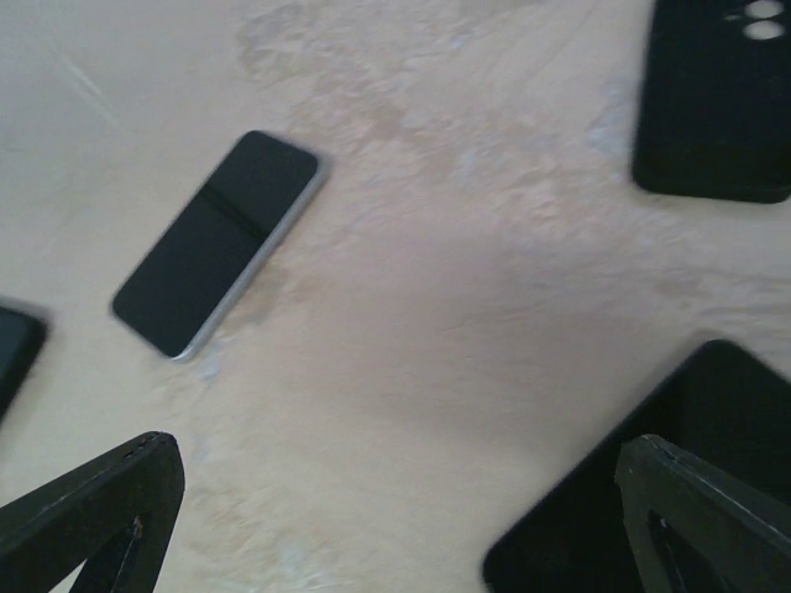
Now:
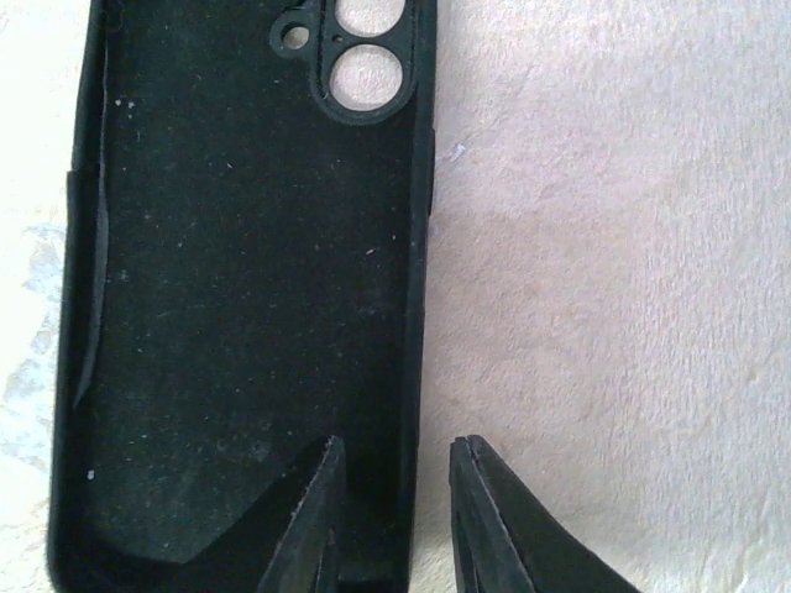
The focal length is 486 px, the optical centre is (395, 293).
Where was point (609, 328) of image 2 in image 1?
out of view
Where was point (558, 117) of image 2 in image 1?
out of view
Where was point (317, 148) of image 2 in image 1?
[743, 48]
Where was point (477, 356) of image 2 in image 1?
out of view
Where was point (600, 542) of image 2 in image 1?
out of view
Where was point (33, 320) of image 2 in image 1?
[603, 103]
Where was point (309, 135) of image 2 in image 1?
[740, 44]
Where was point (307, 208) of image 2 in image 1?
[740, 65]
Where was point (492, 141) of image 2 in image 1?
out of view
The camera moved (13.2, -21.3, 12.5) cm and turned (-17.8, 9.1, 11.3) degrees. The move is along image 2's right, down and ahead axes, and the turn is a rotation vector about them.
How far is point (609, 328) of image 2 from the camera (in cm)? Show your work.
Same point in image 1: out of view, so can't triangulate
Depth ≈ 10.0 cm
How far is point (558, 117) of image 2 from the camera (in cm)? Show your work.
Same point in image 1: out of view, so can't triangulate
Depth ≈ 10.4 cm
